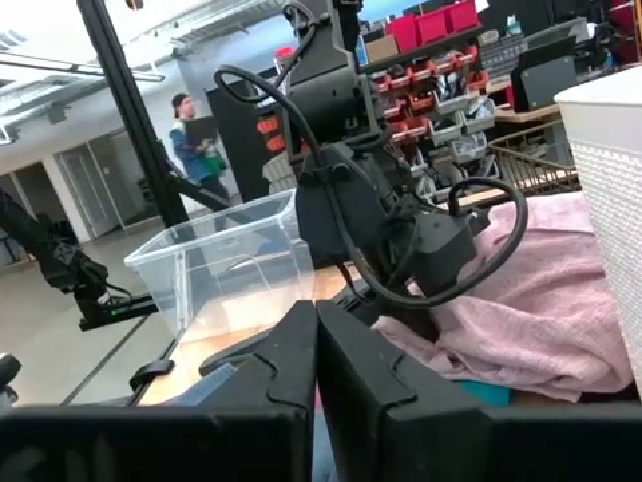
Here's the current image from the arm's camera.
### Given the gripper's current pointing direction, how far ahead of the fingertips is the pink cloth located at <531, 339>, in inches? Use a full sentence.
In the pointing direction, the distance still to close between the jaws and the pink cloth located at <531, 339> is 6.7 inches.

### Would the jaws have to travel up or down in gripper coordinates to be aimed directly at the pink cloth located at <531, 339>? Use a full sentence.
For pointing at the pink cloth located at <531, 339>, the required vertical shift in the gripper's frame is down.

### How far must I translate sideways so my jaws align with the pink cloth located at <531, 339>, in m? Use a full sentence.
The lateral offset of the pink cloth located at <531, 339> from the gripper fingertips is 0.177 meters right.

